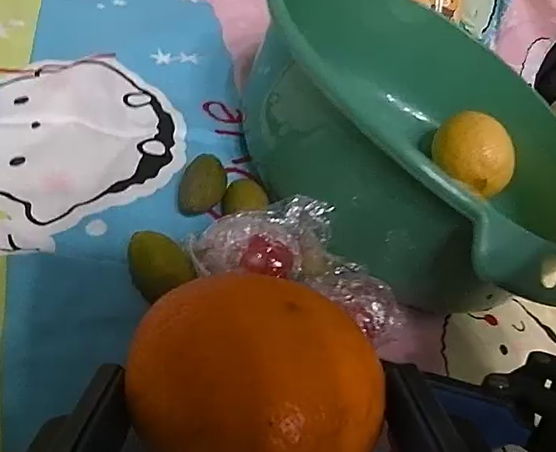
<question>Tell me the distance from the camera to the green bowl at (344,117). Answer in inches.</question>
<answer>6.0 inches</answer>
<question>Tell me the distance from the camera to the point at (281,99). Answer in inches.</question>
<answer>7.1 inches</answer>
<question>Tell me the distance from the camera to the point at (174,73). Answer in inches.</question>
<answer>9.9 inches</answer>
